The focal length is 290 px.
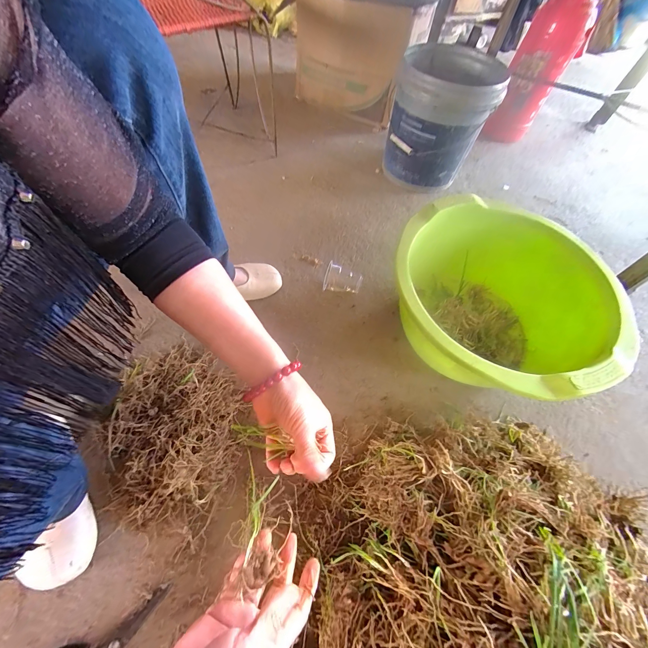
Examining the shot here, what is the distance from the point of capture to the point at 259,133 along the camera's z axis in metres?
0.994

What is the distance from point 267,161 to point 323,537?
0.949m

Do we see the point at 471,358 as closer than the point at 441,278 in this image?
Yes

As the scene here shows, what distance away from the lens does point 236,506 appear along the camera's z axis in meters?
0.433

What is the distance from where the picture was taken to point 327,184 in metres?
0.848

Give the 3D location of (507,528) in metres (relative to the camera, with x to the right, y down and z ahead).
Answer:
(0.211, 0.236, 0.332)

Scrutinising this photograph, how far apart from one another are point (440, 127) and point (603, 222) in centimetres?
58.7

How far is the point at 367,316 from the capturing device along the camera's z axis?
629 millimetres

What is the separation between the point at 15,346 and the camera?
0.182 m

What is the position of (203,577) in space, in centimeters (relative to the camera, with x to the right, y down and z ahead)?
(-16.3, 34.3, 39.0)

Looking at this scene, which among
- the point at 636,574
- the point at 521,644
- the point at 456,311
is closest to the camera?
the point at 521,644

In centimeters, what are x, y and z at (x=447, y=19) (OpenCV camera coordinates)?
(50.7, -125.1, 118.5)

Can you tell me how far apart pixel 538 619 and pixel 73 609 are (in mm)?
532

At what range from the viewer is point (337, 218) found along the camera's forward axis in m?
0.793

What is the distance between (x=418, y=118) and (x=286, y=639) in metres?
0.932

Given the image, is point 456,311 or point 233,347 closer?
point 233,347

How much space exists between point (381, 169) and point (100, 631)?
111.7 cm

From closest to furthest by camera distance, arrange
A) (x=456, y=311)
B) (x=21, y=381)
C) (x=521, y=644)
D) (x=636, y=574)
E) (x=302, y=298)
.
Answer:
(x=21, y=381)
(x=521, y=644)
(x=636, y=574)
(x=456, y=311)
(x=302, y=298)

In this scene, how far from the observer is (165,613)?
1.218ft

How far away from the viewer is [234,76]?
3.108ft

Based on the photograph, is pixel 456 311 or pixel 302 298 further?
pixel 302 298

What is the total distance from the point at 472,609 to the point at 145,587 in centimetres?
40.1

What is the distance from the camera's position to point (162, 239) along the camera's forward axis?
29.4 cm
